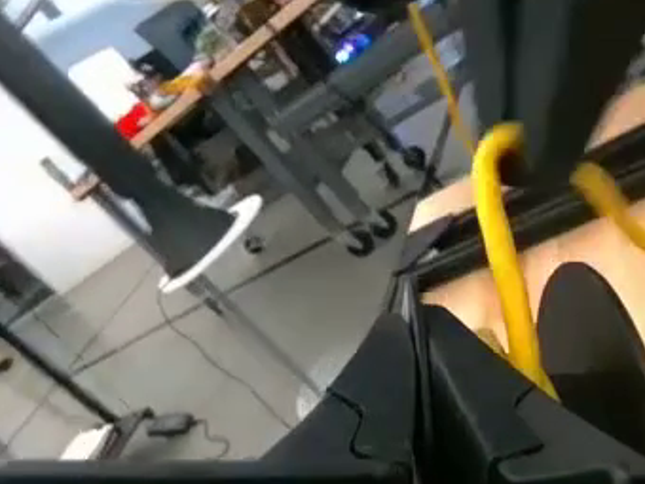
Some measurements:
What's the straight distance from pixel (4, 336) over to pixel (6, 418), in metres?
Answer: 1.502 m
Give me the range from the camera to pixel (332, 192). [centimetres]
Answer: 262.0 cm
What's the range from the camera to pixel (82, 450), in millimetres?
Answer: 2627 mm
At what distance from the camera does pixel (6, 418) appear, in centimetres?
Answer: 366.2 cm
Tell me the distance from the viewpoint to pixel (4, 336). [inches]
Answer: 96.3 in
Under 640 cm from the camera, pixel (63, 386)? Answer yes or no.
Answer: yes
